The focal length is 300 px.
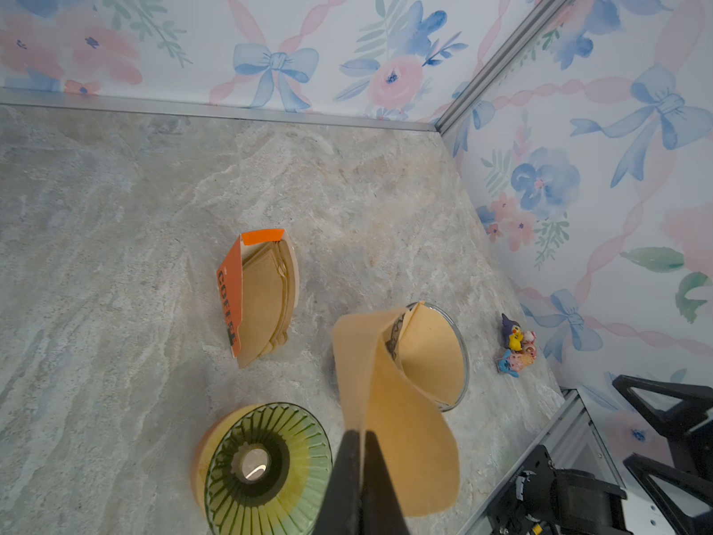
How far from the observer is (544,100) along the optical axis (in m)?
0.667

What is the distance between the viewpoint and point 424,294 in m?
0.588

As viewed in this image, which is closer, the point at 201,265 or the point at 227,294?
the point at 227,294

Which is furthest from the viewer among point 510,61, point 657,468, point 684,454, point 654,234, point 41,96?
point 510,61

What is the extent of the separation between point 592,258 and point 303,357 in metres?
0.644

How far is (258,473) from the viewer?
28.5 cm

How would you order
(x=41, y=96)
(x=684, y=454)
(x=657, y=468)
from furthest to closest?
1. (x=41, y=96)
2. (x=684, y=454)
3. (x=657, y=468)

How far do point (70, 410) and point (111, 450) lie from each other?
0.055m

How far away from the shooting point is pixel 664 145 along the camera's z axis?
527mm

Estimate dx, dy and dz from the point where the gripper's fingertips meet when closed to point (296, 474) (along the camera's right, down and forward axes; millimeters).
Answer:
(-59, 133, 192)

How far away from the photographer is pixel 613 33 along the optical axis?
55.7 centimetres

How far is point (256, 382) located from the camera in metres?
0.392

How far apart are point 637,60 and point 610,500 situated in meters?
0.689

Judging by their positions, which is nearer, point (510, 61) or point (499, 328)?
point (499, 328)

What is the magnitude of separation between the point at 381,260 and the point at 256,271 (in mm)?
257

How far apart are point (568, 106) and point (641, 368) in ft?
1.759

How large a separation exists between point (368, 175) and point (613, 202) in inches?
19.70

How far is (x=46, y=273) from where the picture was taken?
333 millimetres

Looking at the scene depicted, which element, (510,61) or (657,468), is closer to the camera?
(657,468)

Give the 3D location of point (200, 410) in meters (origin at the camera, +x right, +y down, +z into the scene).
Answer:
(-0.183, 0.157, 0.353)

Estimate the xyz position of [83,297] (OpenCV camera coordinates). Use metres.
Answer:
(-0.305, 0.031, 0.341)

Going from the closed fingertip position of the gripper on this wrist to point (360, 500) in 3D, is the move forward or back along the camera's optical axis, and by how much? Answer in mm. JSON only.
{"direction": "back", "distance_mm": 27}

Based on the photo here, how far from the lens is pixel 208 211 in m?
0.443

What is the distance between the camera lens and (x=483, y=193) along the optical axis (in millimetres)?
822

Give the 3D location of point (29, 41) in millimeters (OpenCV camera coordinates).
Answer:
(-382, -247, 364)

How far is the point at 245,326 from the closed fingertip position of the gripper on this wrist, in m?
0.326

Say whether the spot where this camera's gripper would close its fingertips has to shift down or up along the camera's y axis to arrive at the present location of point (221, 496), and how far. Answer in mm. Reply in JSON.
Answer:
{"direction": "down", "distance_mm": 122}
